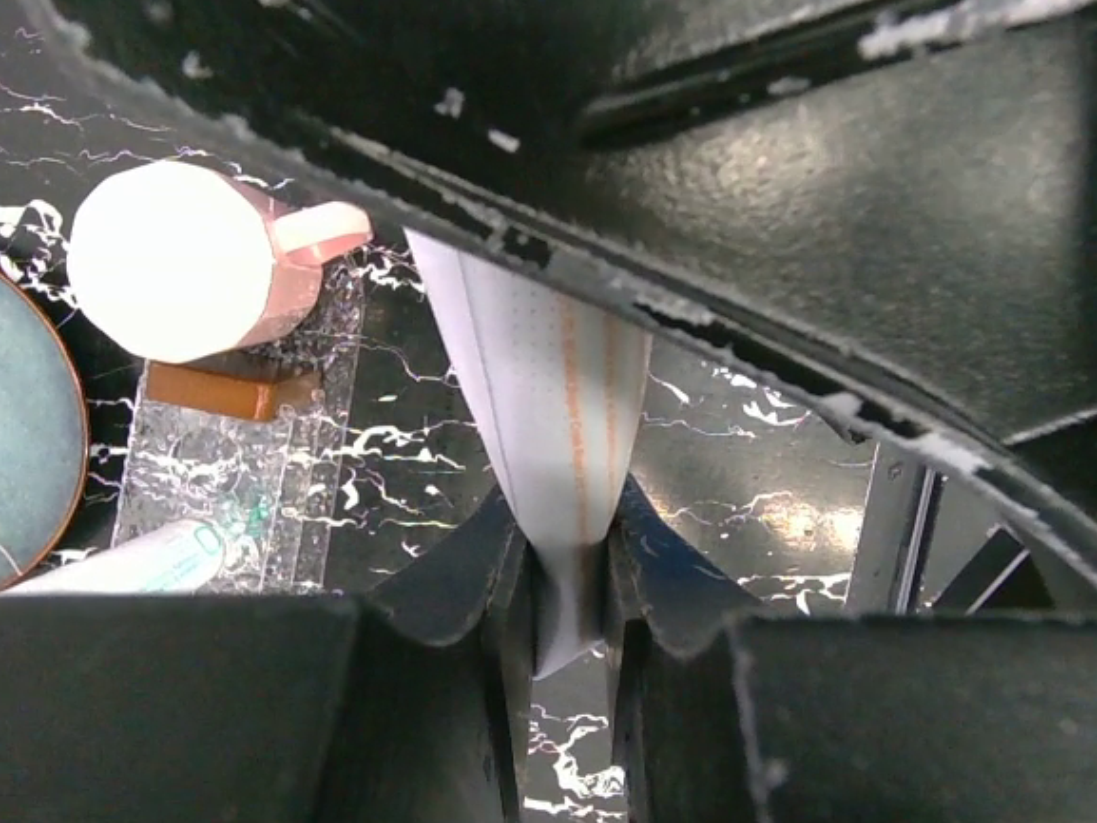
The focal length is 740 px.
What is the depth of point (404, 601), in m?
0.08
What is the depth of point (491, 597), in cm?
8.3
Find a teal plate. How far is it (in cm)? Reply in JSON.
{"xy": [29, 449], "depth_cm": 41.8}
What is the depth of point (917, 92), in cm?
4.9
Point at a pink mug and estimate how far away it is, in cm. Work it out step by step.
Pixel: (192, 265)
Edges: (188, 360), (234, 182)
Size in the image = sqrt((234 - 188)^2 + (360 - 182)^2) = 184 px
Physical size: about 7.7 cm
Distance = focal length * physical size / size in the image = 740 * 7.7 / 184 = 31.0 cm
